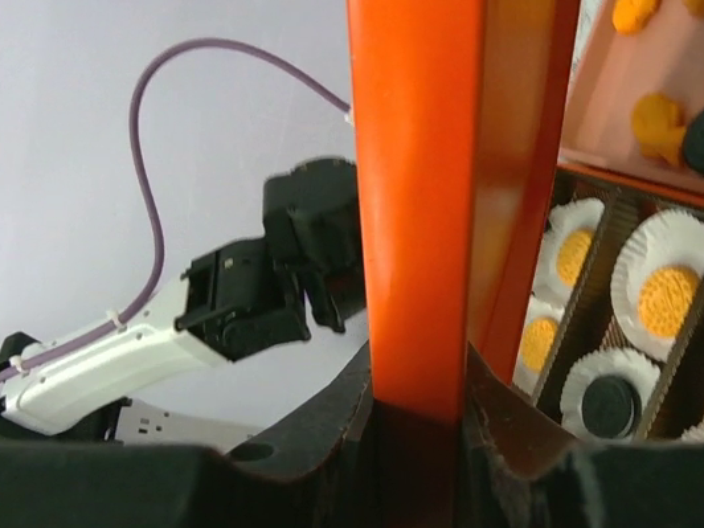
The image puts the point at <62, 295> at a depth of 85 cm.
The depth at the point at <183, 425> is 59 cm.
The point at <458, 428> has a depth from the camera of 9 cm.
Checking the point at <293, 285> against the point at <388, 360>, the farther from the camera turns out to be the point at <293, 285>.
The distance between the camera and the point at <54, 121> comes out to 79 cm.
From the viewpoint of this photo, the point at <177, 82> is 81 cm away.
